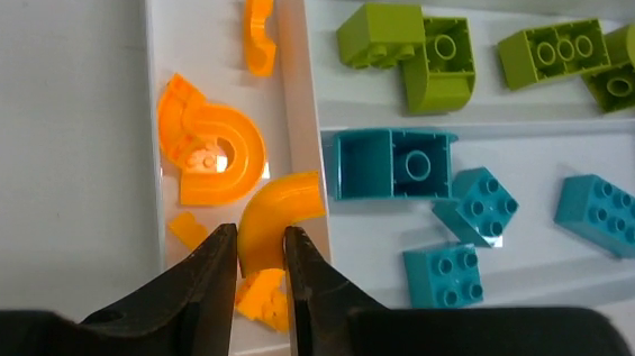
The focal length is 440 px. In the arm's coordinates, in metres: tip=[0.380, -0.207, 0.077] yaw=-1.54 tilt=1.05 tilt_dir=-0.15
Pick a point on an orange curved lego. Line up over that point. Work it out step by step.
Orange curved lego: at (290, 199)
Spot straight below the gripper: (267, 236)
Gap right in the image ≈ 0.005 m
Gap up in the image ≈ 0.012 m
Image right, in the arm's axes = (cos(yaw), sin(yaw)) = (cos(-1.54), sin(-1.54)) = (0.031, -1.000)
Image up, in the arm's axes = (-sin(yaw), cos(yaw)) = (1.000, 0.031)
Move = gap right × image right + gap up × image up = 0.005 × (0.031, -1.000) + 0.012 × (1.000, 0.031) = (0.012, -0.005) m
Target = tip + move = (0.380, -0.207) + (0.012, -0.005) = (0.392, -0.212) m
Length of the move = √(0.012² + (-0.005)²) = 0.013 m
Lined up before moving (within 0.02 m)? 0.013 < 0.02, so yes
